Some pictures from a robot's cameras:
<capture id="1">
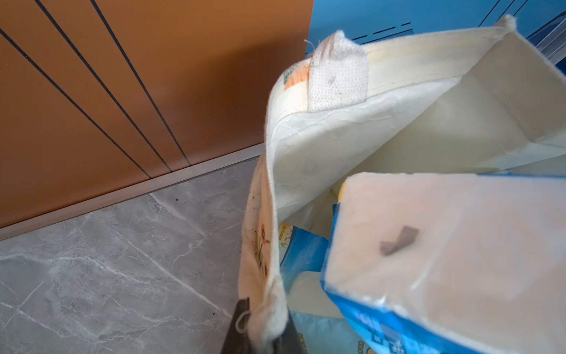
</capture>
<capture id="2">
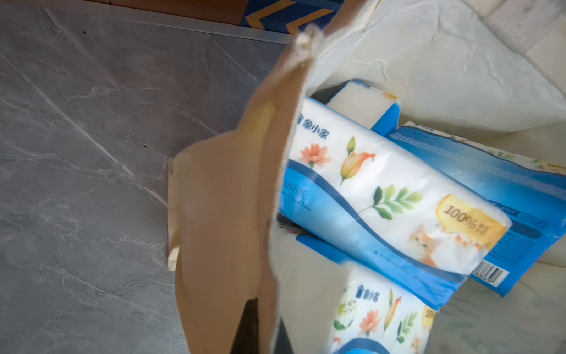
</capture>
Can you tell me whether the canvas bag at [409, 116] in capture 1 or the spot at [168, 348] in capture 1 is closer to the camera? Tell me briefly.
That's the canvas bag at [409, 116] in capture 1.
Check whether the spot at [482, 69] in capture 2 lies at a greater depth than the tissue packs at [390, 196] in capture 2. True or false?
True.
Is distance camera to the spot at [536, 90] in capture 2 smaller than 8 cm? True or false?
False.
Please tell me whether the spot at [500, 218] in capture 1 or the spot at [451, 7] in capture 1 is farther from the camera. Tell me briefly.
Probably the spot at [451, 7] in capture 1.
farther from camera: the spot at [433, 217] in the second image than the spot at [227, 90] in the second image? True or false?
False.
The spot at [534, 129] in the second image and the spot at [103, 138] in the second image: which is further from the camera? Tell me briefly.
The spot at [103, 138] in the second image is farther.
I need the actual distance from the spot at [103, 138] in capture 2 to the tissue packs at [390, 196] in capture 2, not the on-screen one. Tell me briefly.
approx 33.4 cm
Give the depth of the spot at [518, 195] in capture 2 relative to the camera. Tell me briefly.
About 16.4 cm.
